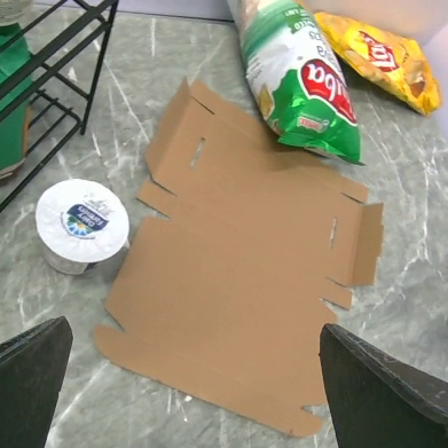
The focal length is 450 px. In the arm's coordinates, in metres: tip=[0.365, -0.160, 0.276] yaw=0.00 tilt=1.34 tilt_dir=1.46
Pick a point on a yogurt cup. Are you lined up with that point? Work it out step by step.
Yogurt cup: at (83, 226)
Where the gripper would land if it went straight down: (69, 418)
Error right in the image: about -0.020 m (as if seen from straight overhead; perspective puts the point's pixel right of the landing spot)
Error up in the image: about 0.139 m
Image right, in the arm's axes = (cos(yaw), sin(yaw)) = (cos(0.00), sin(0.00)) = (1.000, 0.000)
Image up, in the arm's axes = (-sin(yaw), cos(yaw)) = (0.000, 1.000)
Move = error right * image right + error up * image up = -0.020 * (1.000, 0.000) + 0.139 * (0.000, 1.000) = (-0.020, 0.139) m
New position = tip + move = (0.365, -0.160) + (-0.020, 0.139) = (0.345, -0.021) m
Length of the move = sqrt((-0.020)^2 + 0.139^2) = 0.140 m
Lined up (within 0.02 m)? 0.140 >= 0.02, so no
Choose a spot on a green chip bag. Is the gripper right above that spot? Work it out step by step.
Green chip bag: at (295, 75)
Where the gripper would land if it went straight down: (69, 418)
Error right in the image: about 0.172 m
Error up in the image: about 0.362 m
Image right, in the arm's axes = (cos(yaw), sin(yaw)) = (cos(0.00), sin(0.00)) = (1.000, 0.000)
Image up, in the arm's axes = (-sin(yaw), cos(yaw)) = (0.000, 1.000)
Move = error right * image right + error up * image up = 0.172 * (1.000, 0.000) + 0.362 * (0.000, 1.000) = (0.172, 0.362) m
New position = tip + move = (0.365, -0.160) + (0.172, 0.362) = (0.537, 0.202) m
Length of the move = sqrt(0.172^2 + 0.362^2) = 0.401 m
Lined up (within 0.02 m)? 0.401 >= 0.02, so no
